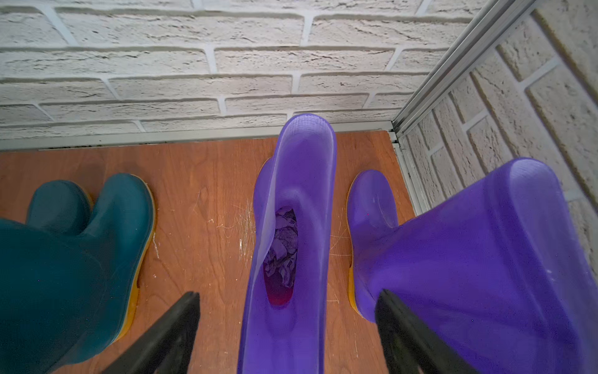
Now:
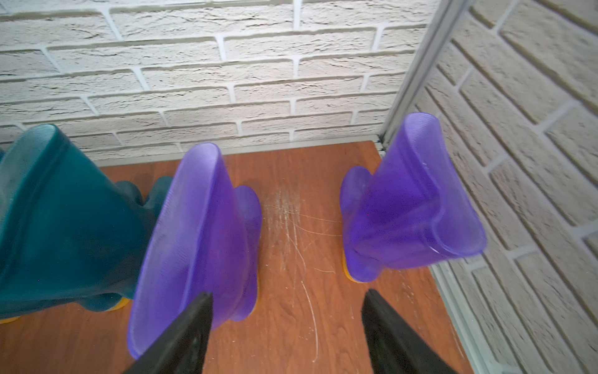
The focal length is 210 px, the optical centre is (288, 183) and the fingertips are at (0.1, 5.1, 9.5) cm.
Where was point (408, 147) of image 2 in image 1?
[512, 218]
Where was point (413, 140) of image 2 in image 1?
[518, 205]
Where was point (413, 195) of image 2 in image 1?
[508, 303]
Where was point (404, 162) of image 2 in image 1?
[497, 240]
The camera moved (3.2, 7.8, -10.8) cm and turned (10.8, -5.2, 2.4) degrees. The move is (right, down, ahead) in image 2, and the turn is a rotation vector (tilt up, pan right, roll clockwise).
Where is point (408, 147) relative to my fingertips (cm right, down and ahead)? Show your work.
In image 1: (512, 218)
Lens distortion: small
Corrected for the turn = (512, 218) rotated by (-10.8, 5.2, -2.4) degrees = (573, 256)
Shift in x = 573 − 408 = 165 px
Pixels from centre = 573 − 288 = 285 px
Depth = (focal length × move right − pixels from centre × move ahead) / shift = (210 × 3.2 − 285 × (-10.8)) / 165 = (672 − (-3078)) / 165 = 3750 / 165 = 22.7 cm
Right of the camera ≈ 13.0 cm
Down from the camera ≈ -3.7 cm
From the fingertips = (right, down, depth) − fingertips = (13.0, -3.7, 22.7) − (0.1, 5.1, 9.5) = (12.9, -8.8, 13.2) cm
If I closed now, would that point be between the fingertips? no
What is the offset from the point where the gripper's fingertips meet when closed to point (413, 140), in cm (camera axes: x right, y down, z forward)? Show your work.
In image 1: (518, 205)
Lens distortion: small
Corrected for the turn = (518, 205) rotated by (-10.8, 5.2, -2.4) degrees = (577, 240)
Shift in x = 577 − 413 = 164 px
Pixels from centre = 577 − 288 = 289 px
Depth = (focal length × move right − pixels from centre × move ahead) / shift = (210 × 3.2 − 289 × (-10.8)) / 164 = (672 − (-3121.2)) / 164 = 3793.2 / 164 = 23.1 cm
Right of the camera ≈ 13.8 cm
Down from the camera ≈ -4.5 cm
From the fingertips = (right, down, depth) − fingertips = (13.8, -4.5, 23.1) − (0.1, 5.1, 9.5) = (13.7, -9.6, 13.6) cm
If I closed now, would that point be between the fingertips? no
